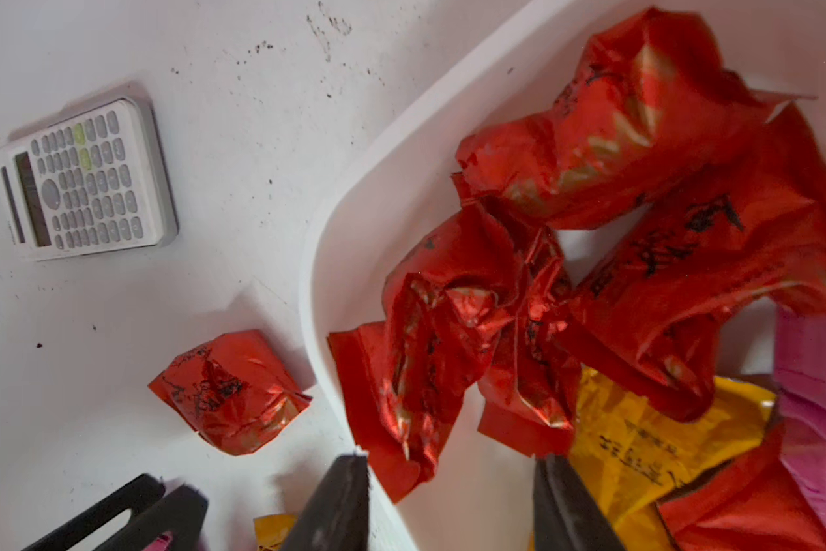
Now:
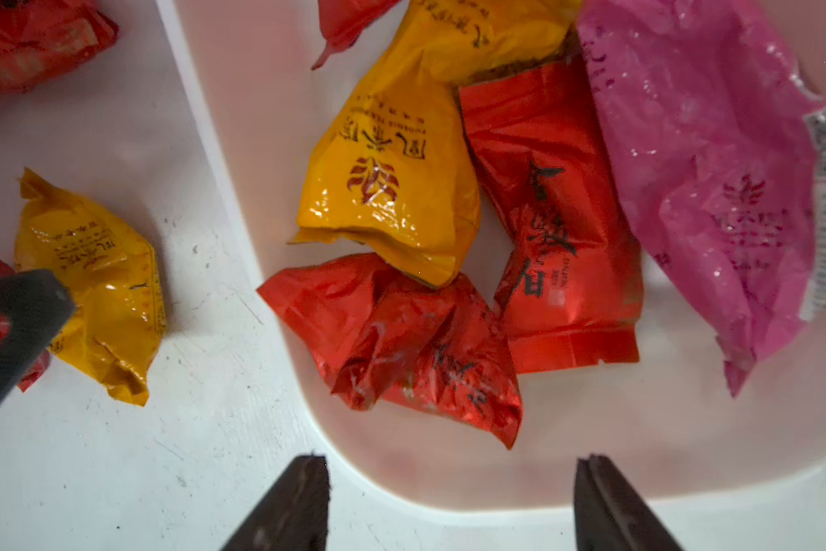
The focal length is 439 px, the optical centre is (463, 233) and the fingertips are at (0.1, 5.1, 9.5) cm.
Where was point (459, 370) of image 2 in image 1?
out of view
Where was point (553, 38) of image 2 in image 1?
[745, 440]
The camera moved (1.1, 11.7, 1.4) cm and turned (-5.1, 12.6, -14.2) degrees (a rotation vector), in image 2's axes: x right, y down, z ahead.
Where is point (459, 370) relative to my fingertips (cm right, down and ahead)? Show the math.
In image 1: out of view, so can't triangulate
Depth ≈ 13.3 cm
Right of the camera ≈ -0.1 cm
Down from the camera ≈ 3.9 cm
From the fingertips = (right, down, depth) - fingertips = (-0.1, 3.9, 13.3) - (0.1, 5.1, 9.5) = (-0.2, -1.2, 3.8) cm
Between the fingers? no
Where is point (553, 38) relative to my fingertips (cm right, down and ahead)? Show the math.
In image 1: (745, 440)
Lens distortion: small
Corrected for the turn = (745, 440) rotated by (5.1, -12.6, 14.2) degrees = (572, 421)
Shift in y = 421 - 38 = 383 px
Pixels from centre = 421 - 233 = 188 px
Depth = (focal length × move down - pixels from centre × move ahead) / shift = (439 × 11.7 - 188 × 1.4) / 383 = (5136.3 - 263.2) / 383 = 4873.1 / 383 = 12.7 cm
Right of the camera ≈ 2.6 cm
Down from the camera ≈ -5.3 cm
From the fingertips = (right, down, depth) - fingertips = (2.6, -5.3, 12.7) - (0.1, 5.1, 9.5) = (2.5, -10.4, 3.2) cm
Between the fingers? no
